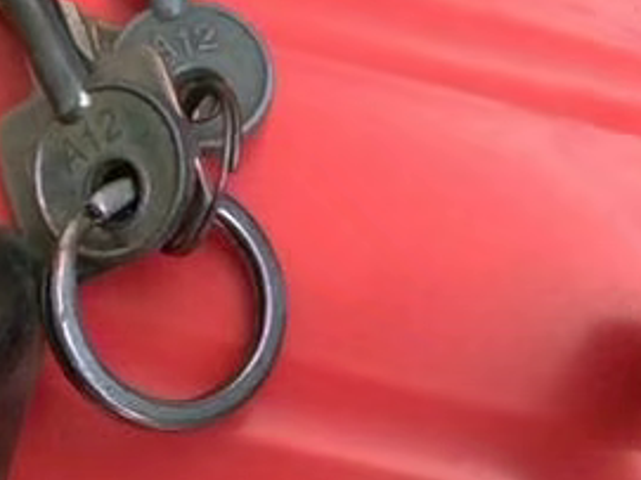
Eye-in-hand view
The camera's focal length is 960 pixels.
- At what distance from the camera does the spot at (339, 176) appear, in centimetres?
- That's 10.9 cm.
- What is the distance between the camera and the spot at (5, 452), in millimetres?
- It's roughly 83 mm from the lens.
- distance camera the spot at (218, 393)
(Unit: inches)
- Roughly 3.9 in.
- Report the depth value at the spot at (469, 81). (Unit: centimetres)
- The camera is 11.4 cm from the spot at (469, 81).
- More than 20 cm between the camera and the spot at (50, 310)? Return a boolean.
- False
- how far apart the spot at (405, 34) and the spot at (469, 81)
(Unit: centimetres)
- 0.9 cm or so.
